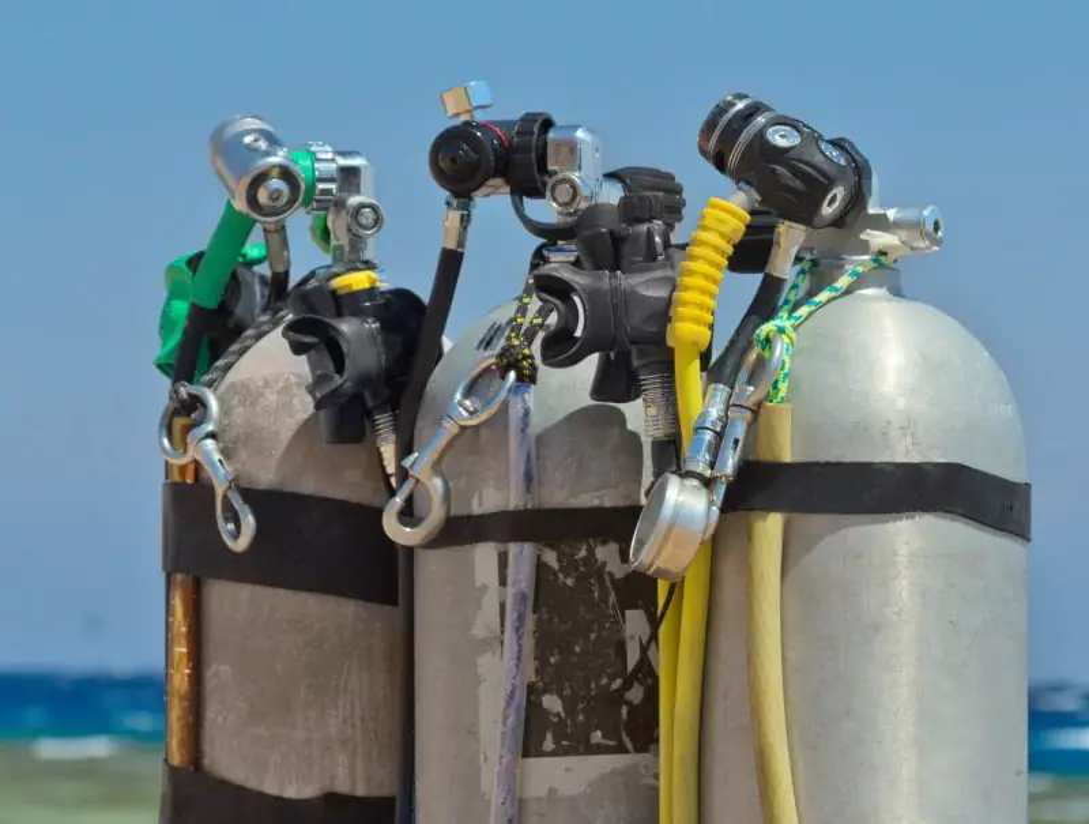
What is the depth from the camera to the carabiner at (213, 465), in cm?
310.7
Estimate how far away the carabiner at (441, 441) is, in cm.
278.3
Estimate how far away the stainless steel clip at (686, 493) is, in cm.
242.0
